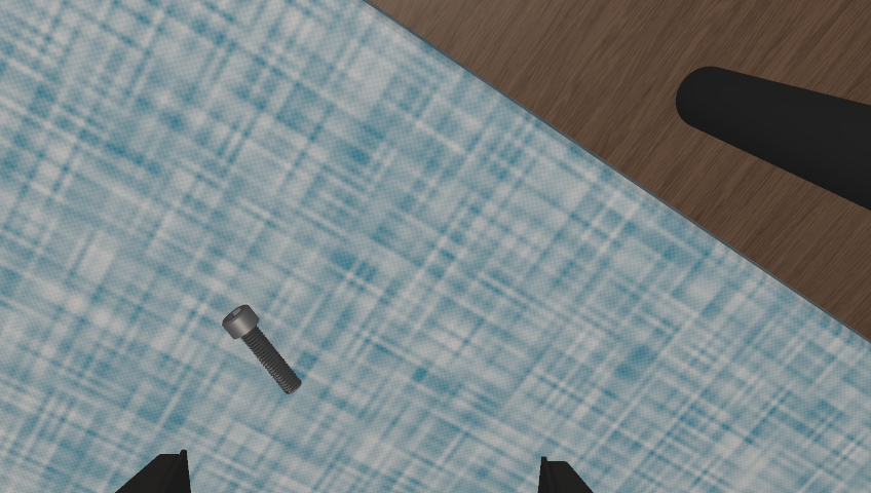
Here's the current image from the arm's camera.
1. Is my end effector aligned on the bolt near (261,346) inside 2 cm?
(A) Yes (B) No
(B)
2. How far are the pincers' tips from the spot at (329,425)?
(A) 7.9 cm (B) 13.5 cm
(A)
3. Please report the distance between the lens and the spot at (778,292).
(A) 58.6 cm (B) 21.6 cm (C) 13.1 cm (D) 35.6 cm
(B)
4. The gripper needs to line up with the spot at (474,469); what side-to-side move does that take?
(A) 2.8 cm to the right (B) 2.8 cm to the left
(A)
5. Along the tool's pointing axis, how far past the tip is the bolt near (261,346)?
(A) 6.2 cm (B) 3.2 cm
(A)
